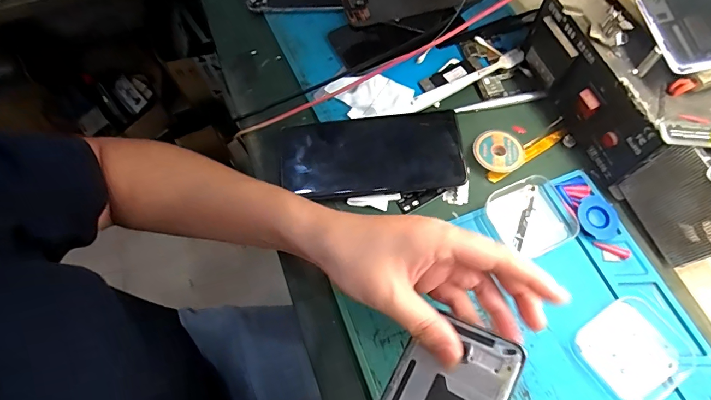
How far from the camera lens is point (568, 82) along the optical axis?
1.190 feet

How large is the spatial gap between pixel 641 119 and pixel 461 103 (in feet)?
0.501

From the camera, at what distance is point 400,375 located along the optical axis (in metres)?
0.272

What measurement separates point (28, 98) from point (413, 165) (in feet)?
3.912

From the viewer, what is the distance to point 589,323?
0.317m

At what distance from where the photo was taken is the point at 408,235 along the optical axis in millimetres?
259

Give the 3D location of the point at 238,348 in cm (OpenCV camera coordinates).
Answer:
(-14.7, 18.8, 52.3)

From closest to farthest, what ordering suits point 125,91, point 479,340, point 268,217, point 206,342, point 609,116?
point 479,340 < point 268,217 < point 609,116 < point 206,342 < point 125,91

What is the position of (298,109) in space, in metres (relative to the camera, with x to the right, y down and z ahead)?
(-0.052, -0.084, 0.383)

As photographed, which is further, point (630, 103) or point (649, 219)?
point (649, 219)

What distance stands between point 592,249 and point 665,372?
9.8 cm

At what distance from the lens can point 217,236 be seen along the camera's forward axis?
33.6 cm

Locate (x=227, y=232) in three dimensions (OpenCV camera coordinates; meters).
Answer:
(-0.101, 0.026, 0.325)

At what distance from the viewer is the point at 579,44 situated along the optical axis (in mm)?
338

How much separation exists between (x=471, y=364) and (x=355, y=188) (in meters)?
0.174

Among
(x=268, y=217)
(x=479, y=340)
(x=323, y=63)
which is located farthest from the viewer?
(x=323, y=63)

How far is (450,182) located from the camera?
0.363m

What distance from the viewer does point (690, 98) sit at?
304 mm

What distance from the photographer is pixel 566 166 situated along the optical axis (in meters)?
0.383

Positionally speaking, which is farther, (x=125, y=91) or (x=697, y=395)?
(x=125, y=91)

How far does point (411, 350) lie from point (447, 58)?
0.296m

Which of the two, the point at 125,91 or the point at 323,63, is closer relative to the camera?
the point at 323,63
